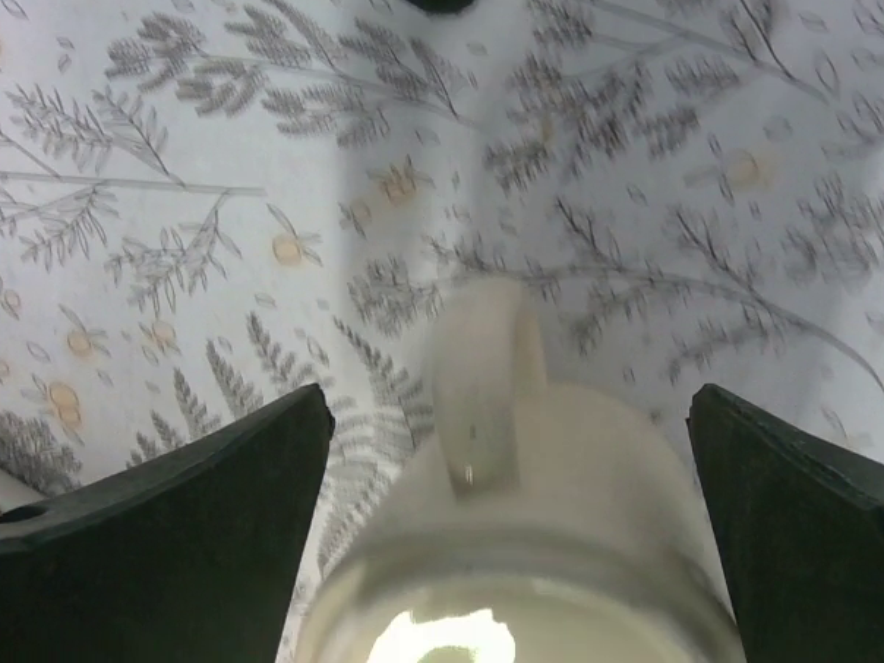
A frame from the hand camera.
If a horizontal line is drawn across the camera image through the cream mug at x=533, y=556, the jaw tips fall above it.
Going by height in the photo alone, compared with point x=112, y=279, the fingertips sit lower.
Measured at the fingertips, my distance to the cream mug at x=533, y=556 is 4.5 centimeters.
